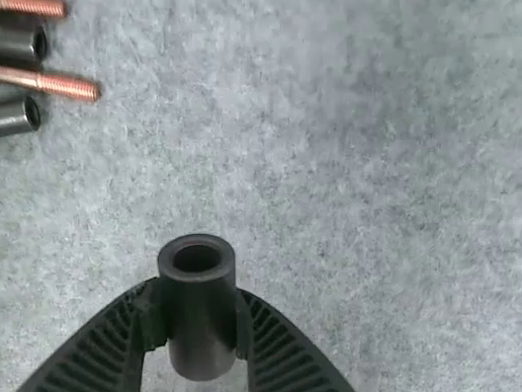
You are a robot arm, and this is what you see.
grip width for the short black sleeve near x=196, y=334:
2 cm
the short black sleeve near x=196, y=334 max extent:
4 cm
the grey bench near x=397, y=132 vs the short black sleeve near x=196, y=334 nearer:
The short black sleeve
